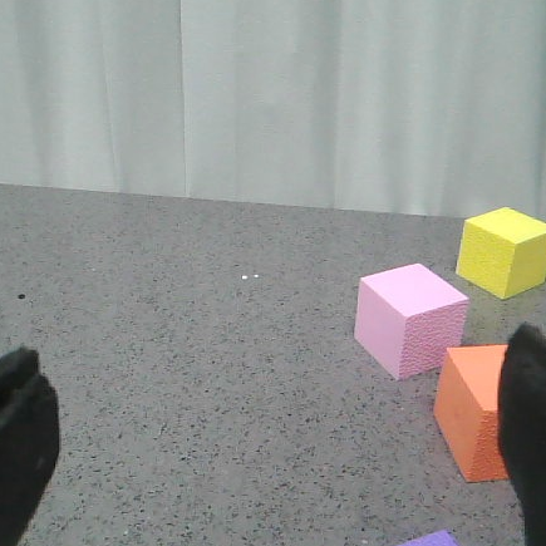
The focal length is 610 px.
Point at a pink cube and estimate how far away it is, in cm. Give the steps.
Location: (412, 313)
Opposite edges: (372, 354), (439, 278)
Size in the image = sqrt((439 - 372)^2 + (354 - 278)^2) = 101 px
Actual size: about 8.1 cm
Distance = focal length * actual size / size in the image = 610 * 8.1 / 101 = 48.9 cm
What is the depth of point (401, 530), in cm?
35.7
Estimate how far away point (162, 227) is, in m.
0.694
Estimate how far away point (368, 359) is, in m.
0.497
